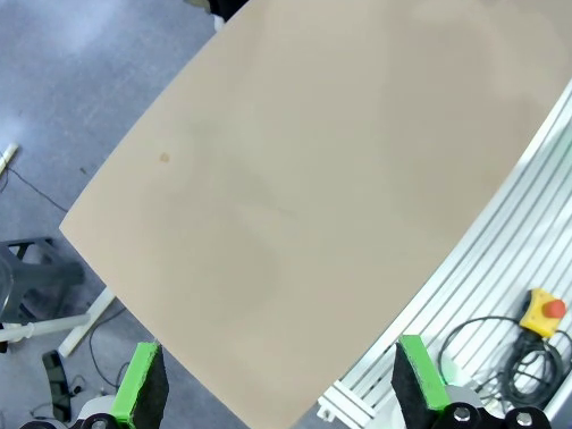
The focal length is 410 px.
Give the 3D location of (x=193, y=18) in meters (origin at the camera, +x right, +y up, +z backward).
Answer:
(-0.438, 0.943, -1.794)

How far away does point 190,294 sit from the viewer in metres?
0.707

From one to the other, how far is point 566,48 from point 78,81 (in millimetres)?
2053

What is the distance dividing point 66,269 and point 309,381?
54.37 inches

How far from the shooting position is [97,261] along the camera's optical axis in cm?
74.4

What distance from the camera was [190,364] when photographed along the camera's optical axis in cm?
69.1

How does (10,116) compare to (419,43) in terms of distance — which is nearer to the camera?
(419,43)

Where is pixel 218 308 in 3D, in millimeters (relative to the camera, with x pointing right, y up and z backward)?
(-117, -162, -696)

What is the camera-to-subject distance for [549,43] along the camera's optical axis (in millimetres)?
667

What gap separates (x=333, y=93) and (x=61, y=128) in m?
1.665

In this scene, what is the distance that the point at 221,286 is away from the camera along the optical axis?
2.298 feet

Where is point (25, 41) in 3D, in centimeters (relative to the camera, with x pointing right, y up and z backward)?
(-155.8, 106.8, -198.4)

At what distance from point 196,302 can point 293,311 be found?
172mm

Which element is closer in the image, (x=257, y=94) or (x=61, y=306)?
(x=257, y=94)

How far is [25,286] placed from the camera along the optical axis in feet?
4.541

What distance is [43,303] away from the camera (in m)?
1.719

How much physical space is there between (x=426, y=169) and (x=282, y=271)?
30.1 cm

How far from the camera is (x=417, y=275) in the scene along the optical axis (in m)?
0.654

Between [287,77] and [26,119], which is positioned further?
[26,119]

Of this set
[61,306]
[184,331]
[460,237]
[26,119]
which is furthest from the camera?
[26,119]

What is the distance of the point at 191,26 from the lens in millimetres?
1789

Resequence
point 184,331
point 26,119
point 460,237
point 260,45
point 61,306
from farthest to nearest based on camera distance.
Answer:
point 26,119 > point 61,306 > point 260,45 > point 184,331 > point 460,237

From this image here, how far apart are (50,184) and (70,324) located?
72.6 centimetres
